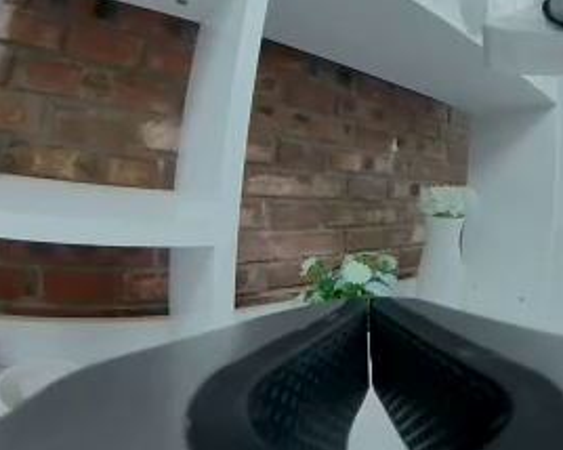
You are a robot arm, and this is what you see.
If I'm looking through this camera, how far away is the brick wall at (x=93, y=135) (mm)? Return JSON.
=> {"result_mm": 435}
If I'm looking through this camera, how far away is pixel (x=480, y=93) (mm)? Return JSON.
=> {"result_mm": 532}
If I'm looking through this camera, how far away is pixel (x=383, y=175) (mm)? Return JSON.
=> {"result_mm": 695}
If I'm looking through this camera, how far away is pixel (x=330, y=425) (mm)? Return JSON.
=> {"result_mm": 96}
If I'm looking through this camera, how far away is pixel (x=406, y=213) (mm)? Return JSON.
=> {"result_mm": 755}
